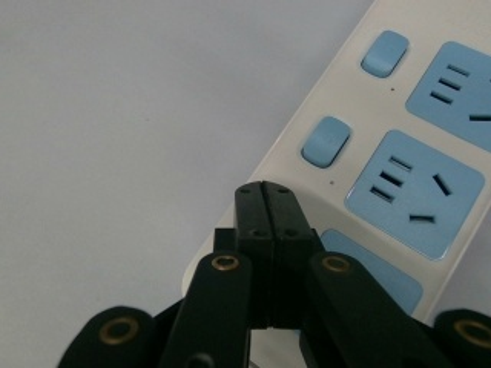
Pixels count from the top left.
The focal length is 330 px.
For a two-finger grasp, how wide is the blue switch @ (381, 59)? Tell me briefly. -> 11 mm
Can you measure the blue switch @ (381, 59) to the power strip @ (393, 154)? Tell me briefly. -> I get 37 mm.
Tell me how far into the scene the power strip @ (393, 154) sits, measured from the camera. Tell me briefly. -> 112 mm from the camera.
